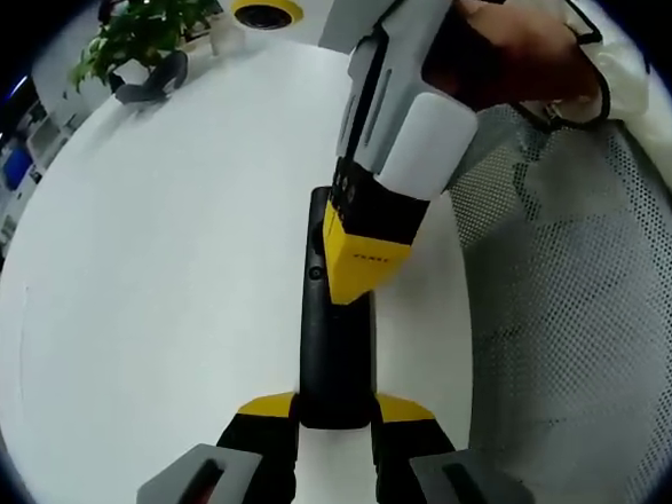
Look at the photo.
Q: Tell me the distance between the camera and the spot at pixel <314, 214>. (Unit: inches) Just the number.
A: 6.3
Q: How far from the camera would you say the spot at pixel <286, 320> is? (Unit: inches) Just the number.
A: 5.5
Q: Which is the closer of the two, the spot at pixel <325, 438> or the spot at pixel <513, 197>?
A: spot at pixel <325, 438>
